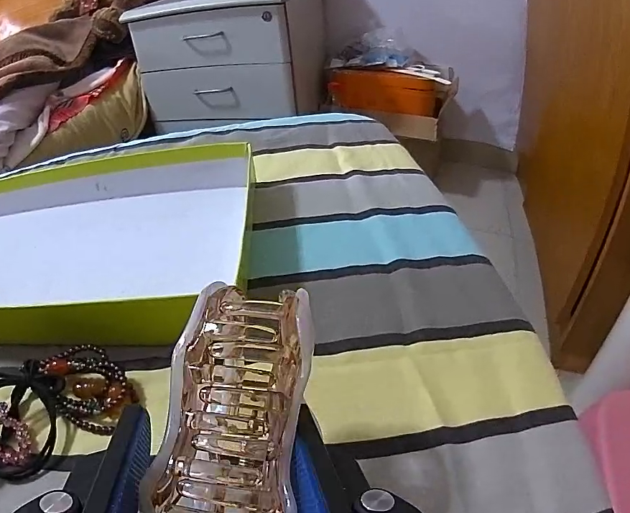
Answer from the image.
- How far is the green box near (43, 319) from me, looking through this camera? Give it in cm. No need to be exact.
- About 18 cm.
- Would you say the surface at (126, 312) lies more than 8.3 cm from where the camera is?
- Yes
- How far is the white nightstand near (223, 60) to the green box near (43, 319)? Give it in cm. No need to be exact.
- Roughly 89 cm.
- Is the white nightstand near (223, 60) set back farther from the camera than the surface at (75, 443)?
- Yes
- I need to know if the surface at (258, 346) is closer than 5 cm to the camera.
- No
- What's the z-distance of the surface at (445, 360) from the camera? Give it in cm. No need to be exact.
- Estimated at 19 cm.
